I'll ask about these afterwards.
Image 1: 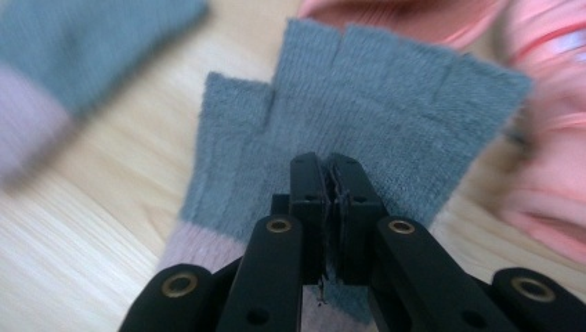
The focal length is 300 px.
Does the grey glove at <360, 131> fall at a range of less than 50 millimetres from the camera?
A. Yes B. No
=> B
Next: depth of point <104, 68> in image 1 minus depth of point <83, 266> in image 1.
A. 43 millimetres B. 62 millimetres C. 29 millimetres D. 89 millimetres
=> C
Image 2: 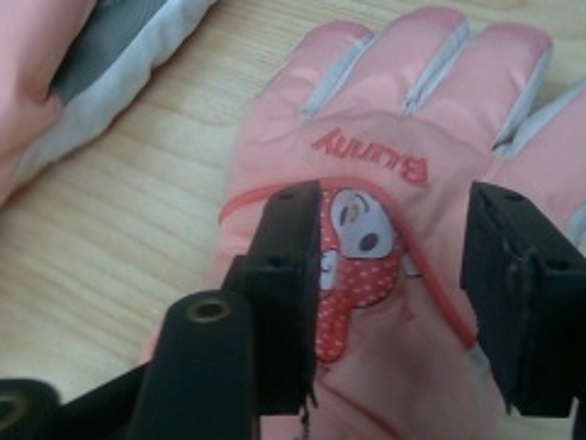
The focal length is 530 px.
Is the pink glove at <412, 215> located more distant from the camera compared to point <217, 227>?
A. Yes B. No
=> B
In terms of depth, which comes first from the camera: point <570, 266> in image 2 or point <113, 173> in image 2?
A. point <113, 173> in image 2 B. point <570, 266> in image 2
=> B
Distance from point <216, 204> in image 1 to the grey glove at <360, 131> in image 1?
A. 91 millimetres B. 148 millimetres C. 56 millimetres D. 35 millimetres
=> C
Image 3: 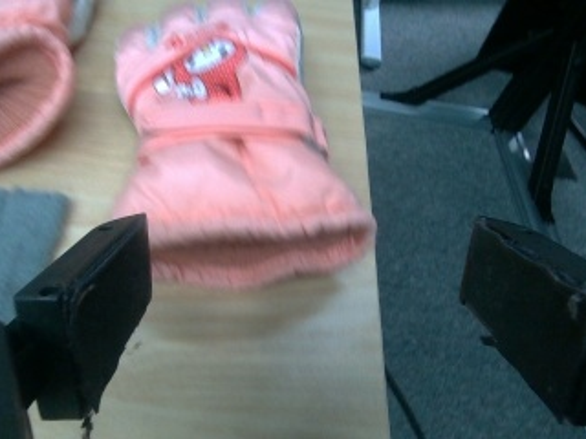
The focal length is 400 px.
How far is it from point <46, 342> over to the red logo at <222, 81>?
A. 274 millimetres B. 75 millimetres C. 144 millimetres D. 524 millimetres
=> C
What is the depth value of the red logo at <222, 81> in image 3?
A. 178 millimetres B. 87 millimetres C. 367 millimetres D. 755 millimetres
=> A
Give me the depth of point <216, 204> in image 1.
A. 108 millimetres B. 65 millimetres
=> A
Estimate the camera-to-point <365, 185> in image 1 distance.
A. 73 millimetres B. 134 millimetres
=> A
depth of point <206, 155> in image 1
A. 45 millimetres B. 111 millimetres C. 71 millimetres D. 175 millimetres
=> B
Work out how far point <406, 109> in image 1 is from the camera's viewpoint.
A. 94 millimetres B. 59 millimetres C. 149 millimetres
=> A
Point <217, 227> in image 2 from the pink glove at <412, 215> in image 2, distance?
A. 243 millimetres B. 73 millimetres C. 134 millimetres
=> B
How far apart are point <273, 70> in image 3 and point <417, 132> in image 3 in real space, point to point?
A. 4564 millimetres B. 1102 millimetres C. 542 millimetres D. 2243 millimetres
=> B
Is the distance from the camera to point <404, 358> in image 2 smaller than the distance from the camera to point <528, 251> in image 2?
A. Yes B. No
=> B
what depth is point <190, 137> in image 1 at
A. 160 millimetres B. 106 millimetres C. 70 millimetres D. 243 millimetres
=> A
